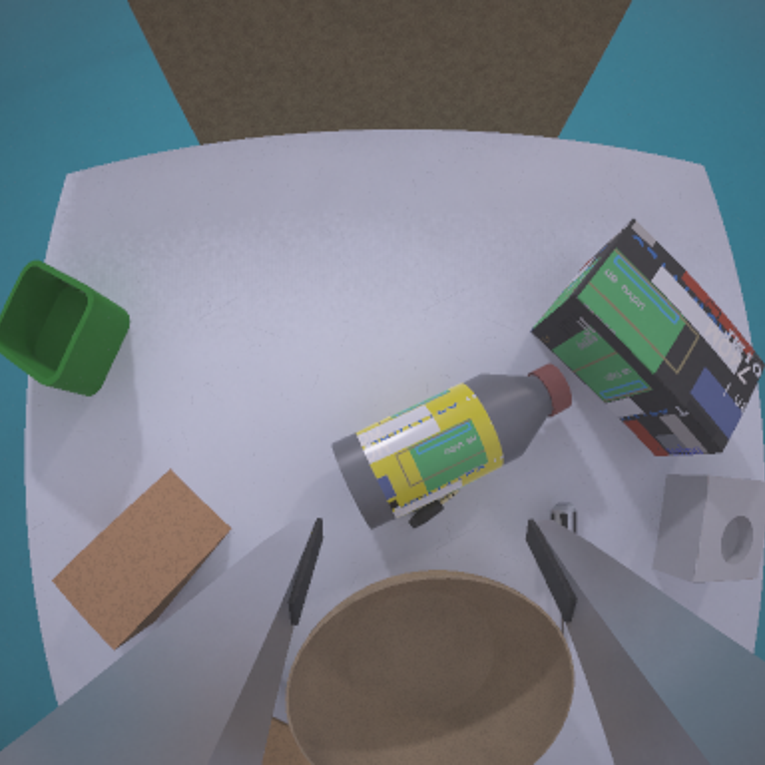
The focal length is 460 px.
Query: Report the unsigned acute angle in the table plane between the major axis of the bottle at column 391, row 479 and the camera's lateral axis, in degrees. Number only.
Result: 25
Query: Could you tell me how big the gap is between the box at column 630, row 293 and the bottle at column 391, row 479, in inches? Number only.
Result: 0.8
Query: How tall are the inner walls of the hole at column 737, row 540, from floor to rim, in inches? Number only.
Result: 0.6
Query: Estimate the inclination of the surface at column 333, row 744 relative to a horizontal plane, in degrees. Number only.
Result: 72
